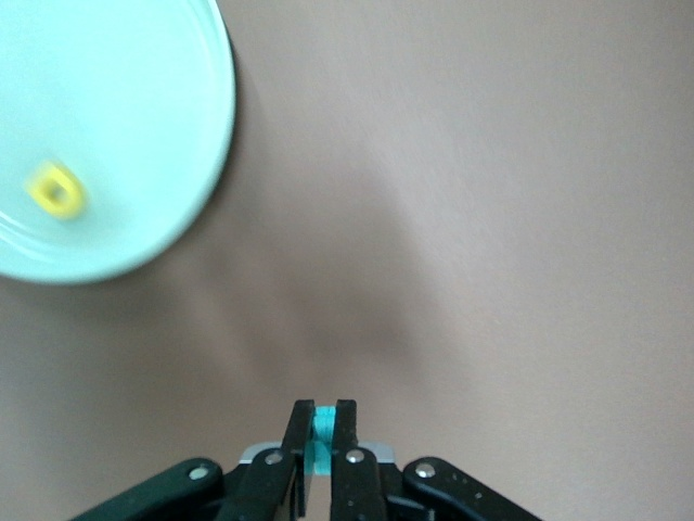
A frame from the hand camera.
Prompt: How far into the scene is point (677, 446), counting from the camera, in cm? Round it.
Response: Close to 24 cm.

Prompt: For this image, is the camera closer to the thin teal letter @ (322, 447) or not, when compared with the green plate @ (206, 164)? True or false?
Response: true

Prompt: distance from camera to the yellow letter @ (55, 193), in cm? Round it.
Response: The depth is 23 cm.

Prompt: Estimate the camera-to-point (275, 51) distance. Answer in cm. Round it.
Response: Estimated at 22 cm.

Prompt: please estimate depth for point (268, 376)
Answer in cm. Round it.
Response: The depth is 25 cm.

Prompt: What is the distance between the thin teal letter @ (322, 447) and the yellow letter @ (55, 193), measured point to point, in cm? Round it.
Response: About 20 cm apart.

